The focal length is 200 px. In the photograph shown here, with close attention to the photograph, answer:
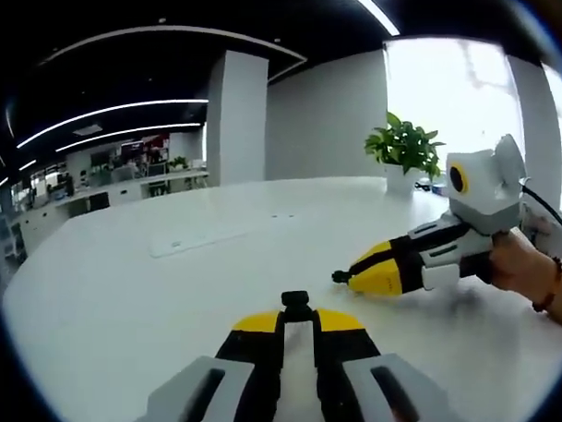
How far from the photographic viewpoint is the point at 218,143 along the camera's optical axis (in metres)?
2.118

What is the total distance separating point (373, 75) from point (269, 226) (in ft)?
8.437

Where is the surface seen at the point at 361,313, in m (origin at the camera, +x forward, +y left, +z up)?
(0.137, -0.066, -0.085)

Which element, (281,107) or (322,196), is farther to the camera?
(281,107)

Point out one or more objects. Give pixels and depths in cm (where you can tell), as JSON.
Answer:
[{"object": "white table", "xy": [127, 293]}, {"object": "buckle", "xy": [295, 301], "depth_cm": 12.5}]

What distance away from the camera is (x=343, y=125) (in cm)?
232.6

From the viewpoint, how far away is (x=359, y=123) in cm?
215.4

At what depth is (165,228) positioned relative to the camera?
333 mm

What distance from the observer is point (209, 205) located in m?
0.504

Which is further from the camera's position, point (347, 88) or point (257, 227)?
point (347, 88)

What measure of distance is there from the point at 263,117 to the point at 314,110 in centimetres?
83.8

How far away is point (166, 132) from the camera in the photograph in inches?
180.91

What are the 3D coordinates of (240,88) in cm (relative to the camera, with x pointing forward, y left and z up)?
(202.6, 51.6, 150.2)

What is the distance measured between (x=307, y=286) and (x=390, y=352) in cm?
10.2

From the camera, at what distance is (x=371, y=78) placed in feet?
6.122

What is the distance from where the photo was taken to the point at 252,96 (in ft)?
7.045

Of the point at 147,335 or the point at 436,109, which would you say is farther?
the point at 436,109

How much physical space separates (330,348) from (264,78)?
2.787 meters
